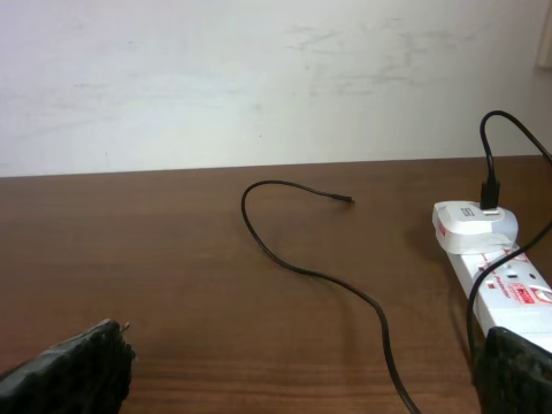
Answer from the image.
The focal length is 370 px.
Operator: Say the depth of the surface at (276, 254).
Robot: 41.5 cm
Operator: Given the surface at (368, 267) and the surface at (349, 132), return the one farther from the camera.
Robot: the surface at (349, 132)
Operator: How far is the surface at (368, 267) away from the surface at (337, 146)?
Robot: 28.0 cm
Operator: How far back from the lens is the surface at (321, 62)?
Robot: 54.6 cm
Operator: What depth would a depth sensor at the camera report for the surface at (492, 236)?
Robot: 32.7 cm
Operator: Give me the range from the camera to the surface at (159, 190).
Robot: 59.0 cm
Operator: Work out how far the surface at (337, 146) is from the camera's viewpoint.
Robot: 60.8 cm
